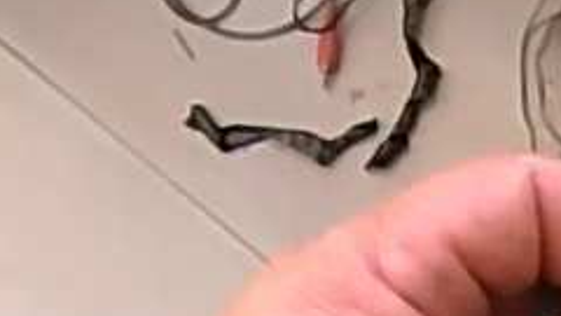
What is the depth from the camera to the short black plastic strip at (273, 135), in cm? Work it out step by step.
Edge pixels: (184, 124), (369, 139)
Real size across the line of sight ≈ 10.2 cm
Apparent size = √((369 − 184)² + (139 − 124)²) = 186 px
Focal length ≈ 1400 px
Distance from the camera = focal length × real size / apparent size = 1400 × 10.2 / 186 = 76.8 cm
